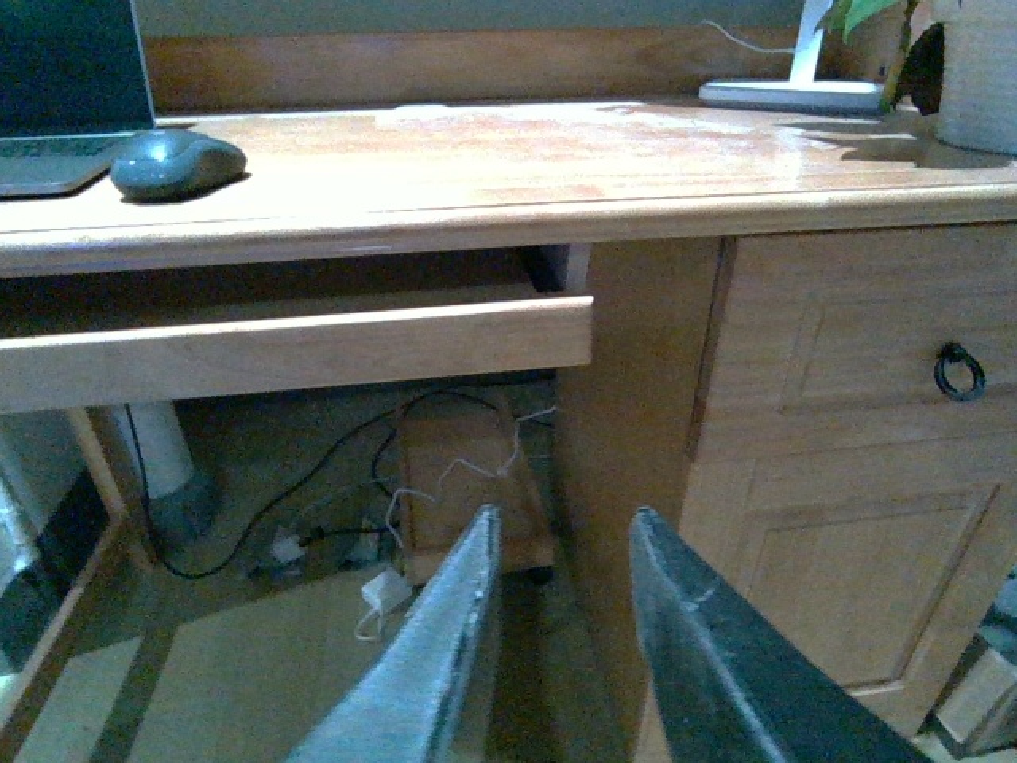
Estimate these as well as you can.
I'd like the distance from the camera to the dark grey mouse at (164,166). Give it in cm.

Depth: 39.5 centimeters.

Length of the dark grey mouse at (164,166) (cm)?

close to 8.5 centimeters

